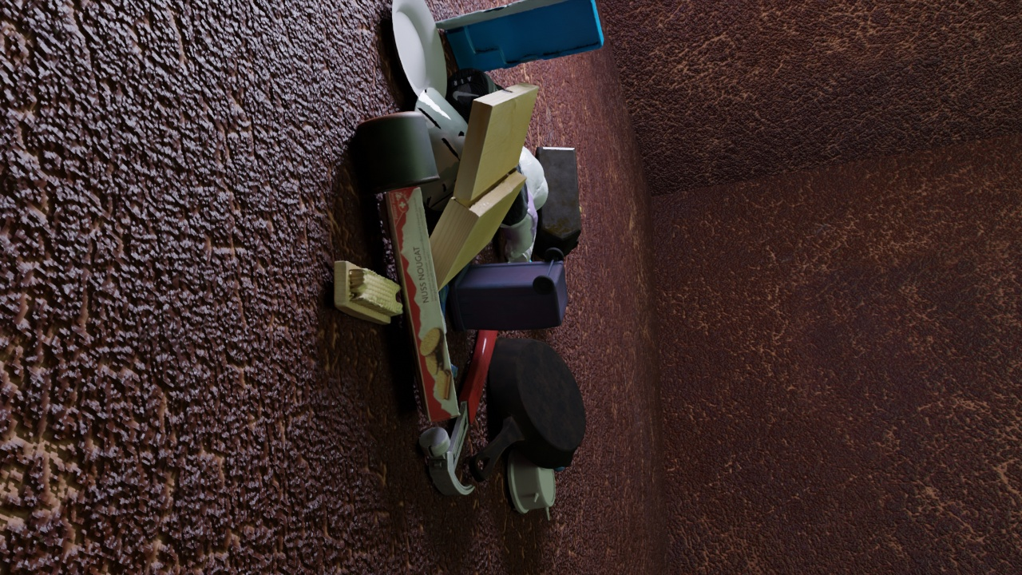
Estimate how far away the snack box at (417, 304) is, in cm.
87.2
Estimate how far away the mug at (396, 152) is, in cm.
87.2
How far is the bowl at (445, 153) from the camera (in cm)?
103.5
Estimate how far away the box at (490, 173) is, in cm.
100.2
